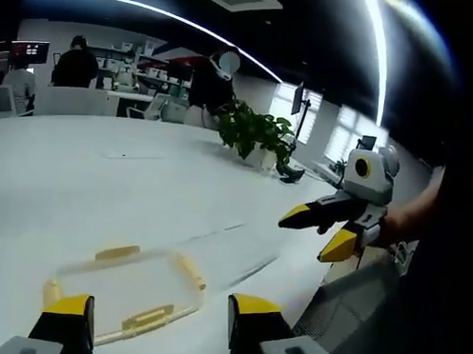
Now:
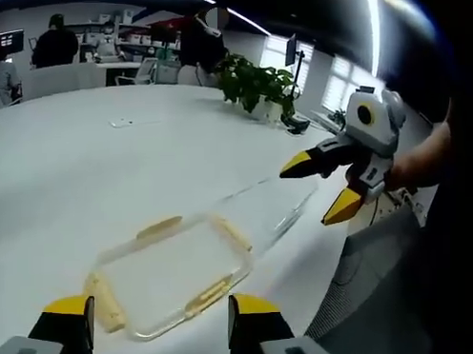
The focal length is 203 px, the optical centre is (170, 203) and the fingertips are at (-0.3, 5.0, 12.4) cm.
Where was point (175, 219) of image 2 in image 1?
[133, 248]
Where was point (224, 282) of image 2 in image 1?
[164, 310]
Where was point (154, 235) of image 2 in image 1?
[112, 260]
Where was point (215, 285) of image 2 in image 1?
[152, 310]
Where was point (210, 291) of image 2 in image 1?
[146, 315]
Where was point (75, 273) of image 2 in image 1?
[37, 277]
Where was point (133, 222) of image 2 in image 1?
[98, 244]
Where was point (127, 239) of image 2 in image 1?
[87, 257]
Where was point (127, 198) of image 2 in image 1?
[99, 223]
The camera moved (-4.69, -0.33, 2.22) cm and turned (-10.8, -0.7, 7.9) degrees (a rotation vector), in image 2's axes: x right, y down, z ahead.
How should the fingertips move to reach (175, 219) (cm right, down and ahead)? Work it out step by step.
Match in image 1: (133, 248)
Lens distortion: small
Without the rotation = (133, 248) rotated by (10.8, 0.7, -7.9) degrees = (140, 213)
Parallax in x = 140 - 175 = -35 px
Pixels from centre = 140 - 170 = -30 px
Depth = (focal length × move right - pixels from centre × move ahead) / parallax = (203 × (-4.69) - (-30) × 2.22) / (-35) = (-952.07 - (-66.6)) / (-35) = -885.47 / (-35) = 25.3 cm
Right of the camera = (x - centre x) × depth / focal length = (175 - 170) × 25.3 / 203 = 0.6 cm
Down from the camera = (y - centre y) × depth / focal length = (219 - 203) × 25.3 / 203 = 2.0 cm
Offset = (right, down, depth) - fingertips = (0.6, 2.0, 25.3) - (-0.3, 5.0, 12.4) = (0.9, -3.0, 12.9) cm
If I closed now, would that point be between the fingertips? no
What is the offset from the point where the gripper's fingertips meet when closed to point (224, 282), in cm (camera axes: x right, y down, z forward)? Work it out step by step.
Match in image 1: (164, 310)
Lens distortion: too large to triangulate
Depth by eye ≈ 18.9 cm
Right of the camera ≈ 5.4 cm
Down from the camera ≈ 8.0 cm
Offset = (right, down, depth) - fingertips = (5.4, 8.0, 18.9) - (-0.3, 5.0, 12.4) = (5.7, 3.0, 6.5) cm
If I closed now, would that point be between the fingertips? no
